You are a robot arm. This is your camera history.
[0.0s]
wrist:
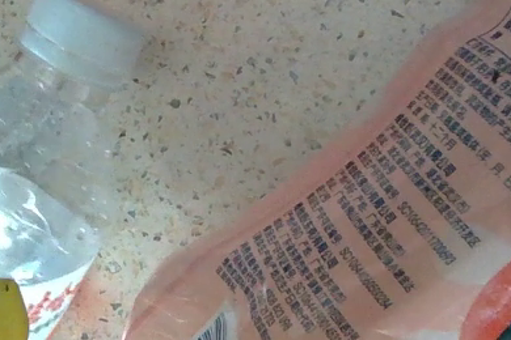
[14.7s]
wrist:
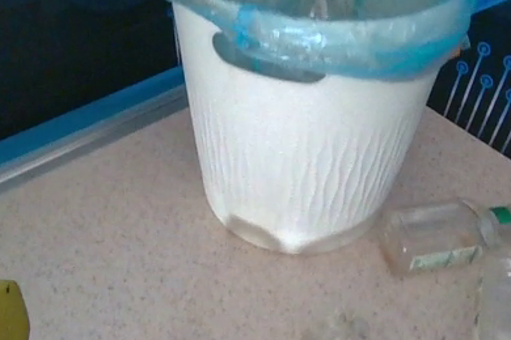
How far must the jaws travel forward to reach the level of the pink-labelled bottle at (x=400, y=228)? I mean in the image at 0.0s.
0.008m.
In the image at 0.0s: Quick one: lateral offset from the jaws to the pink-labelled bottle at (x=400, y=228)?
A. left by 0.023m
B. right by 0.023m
B. right by 0.023m
